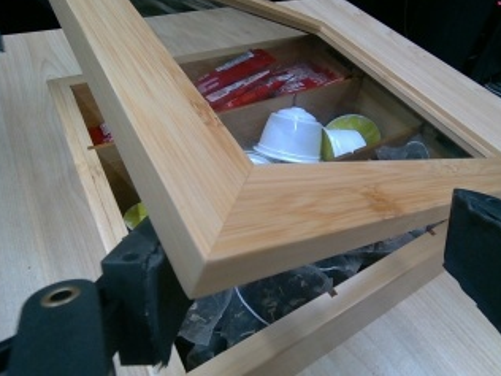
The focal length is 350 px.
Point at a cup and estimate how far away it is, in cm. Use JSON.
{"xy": [290, 141], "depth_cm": 23.3}
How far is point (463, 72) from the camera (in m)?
1.586
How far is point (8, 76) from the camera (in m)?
0.342
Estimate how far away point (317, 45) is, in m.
0.321
